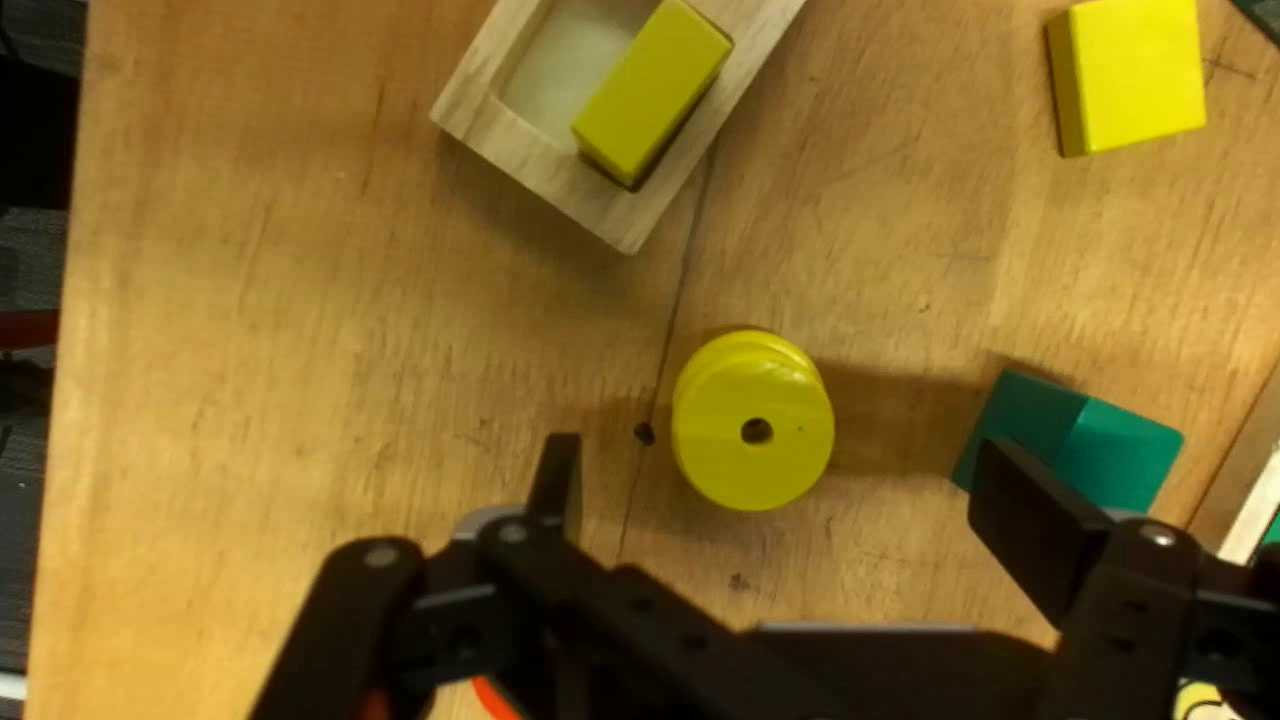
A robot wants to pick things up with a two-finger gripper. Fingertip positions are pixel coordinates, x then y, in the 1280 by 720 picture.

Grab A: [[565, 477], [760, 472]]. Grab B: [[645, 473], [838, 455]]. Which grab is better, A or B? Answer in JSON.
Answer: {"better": "B", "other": "finger_hits_object"}

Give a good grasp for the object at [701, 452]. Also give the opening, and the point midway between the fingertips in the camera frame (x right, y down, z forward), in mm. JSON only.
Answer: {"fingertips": [[637, 478], [854, 338]], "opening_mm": 62, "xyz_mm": [24, 11, 176]}

